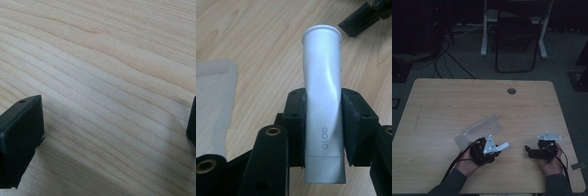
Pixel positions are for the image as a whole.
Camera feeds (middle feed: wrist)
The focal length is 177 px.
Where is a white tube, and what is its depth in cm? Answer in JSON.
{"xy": [323, 94], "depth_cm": 8.8}
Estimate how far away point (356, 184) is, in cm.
13.6
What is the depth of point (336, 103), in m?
0.09
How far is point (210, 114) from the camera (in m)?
0.18
